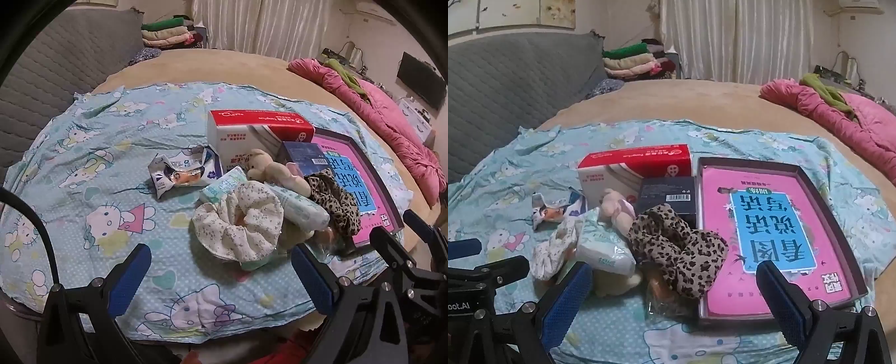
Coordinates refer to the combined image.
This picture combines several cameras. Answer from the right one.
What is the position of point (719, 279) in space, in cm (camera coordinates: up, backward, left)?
(-11.1, -21.2, -5.5)

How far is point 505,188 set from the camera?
0.376m

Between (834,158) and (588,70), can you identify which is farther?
(588,70)

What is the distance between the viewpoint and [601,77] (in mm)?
1583

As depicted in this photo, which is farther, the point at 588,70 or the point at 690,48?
the point at 690,48

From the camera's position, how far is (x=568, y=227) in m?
0.192

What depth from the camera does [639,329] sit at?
16.8cm

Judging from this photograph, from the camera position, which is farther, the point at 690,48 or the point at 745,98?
the point at 690,48

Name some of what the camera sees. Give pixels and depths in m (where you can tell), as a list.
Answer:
- grey quilted headboard (497, 84)
- pink quilt (878, 137)
- pink book (772, 229): 0.272 m
- shallow dark tray (825, 220): 0.266 m
- leopard-print scrunchie (679, 247): 0.202 m
- tan bed (712, 100): 0.951 m

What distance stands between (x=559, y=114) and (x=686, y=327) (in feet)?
3.434

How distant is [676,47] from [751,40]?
1042mm

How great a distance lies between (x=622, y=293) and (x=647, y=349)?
0.069 meters

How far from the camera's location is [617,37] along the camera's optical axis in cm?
219.6

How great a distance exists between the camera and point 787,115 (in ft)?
2.688

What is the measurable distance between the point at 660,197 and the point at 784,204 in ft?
0.722

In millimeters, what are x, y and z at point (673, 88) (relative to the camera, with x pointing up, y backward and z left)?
(643, -1287, -11)

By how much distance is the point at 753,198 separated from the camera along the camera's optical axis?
33.2 cm

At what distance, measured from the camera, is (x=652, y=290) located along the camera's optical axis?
178mm
